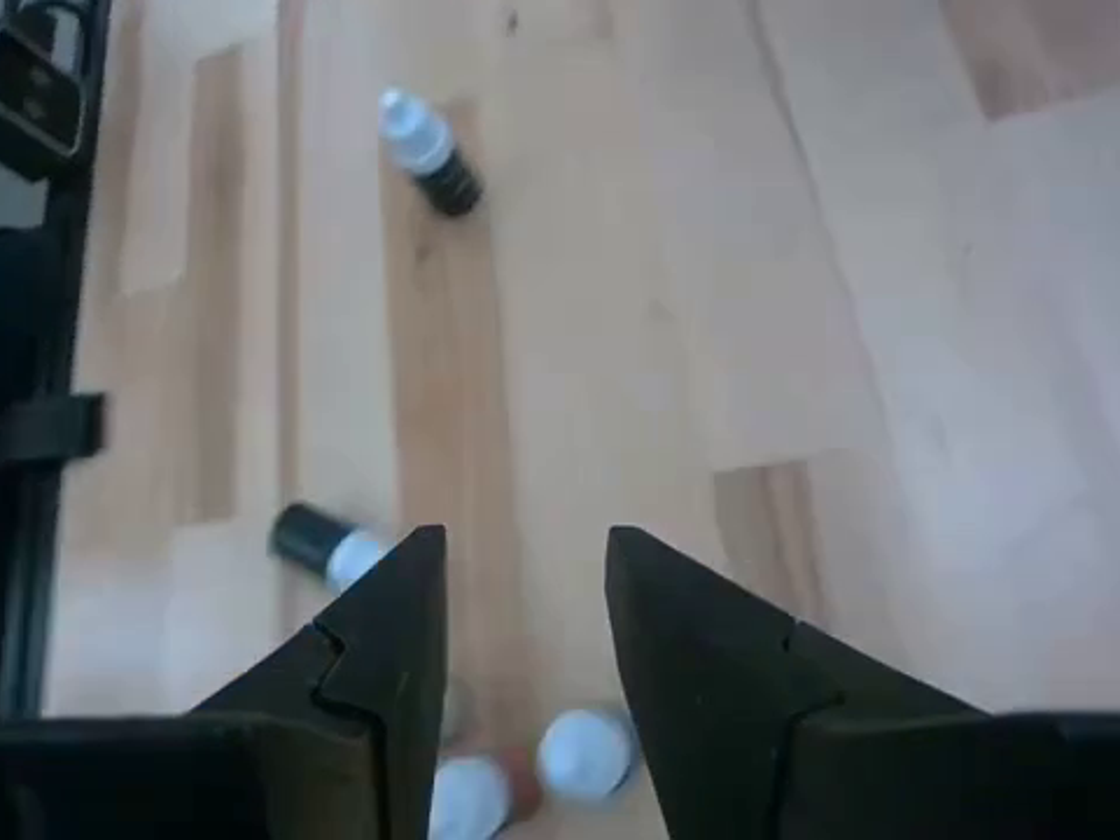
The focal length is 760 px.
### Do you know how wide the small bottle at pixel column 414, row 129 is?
1.7 cm

